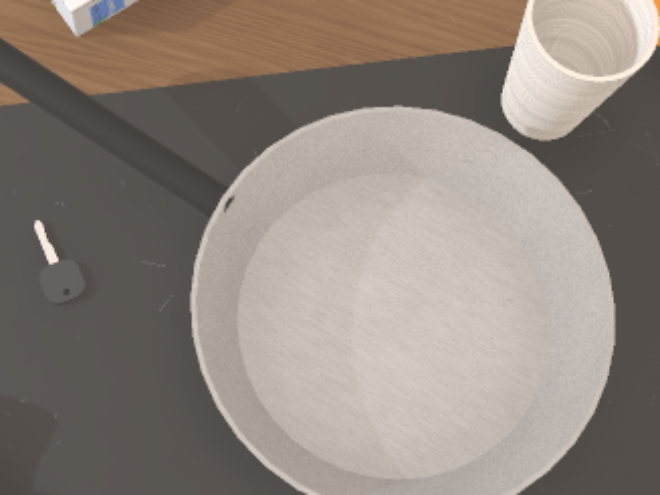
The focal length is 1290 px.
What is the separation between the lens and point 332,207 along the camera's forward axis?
2.579 feet

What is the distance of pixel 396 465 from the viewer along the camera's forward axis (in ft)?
2.441

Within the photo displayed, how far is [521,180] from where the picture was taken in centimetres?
77.2

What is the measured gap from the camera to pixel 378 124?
0.769 meters

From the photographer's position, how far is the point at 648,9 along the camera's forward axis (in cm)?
72.3

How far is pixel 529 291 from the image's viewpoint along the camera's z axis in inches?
30.78

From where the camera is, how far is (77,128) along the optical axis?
0.732 metres

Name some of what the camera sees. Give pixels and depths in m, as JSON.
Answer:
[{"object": "pan", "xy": [380, 300], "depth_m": 0.772}, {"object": "cup", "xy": [584, 39], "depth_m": 0.788}]

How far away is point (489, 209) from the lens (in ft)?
2.608
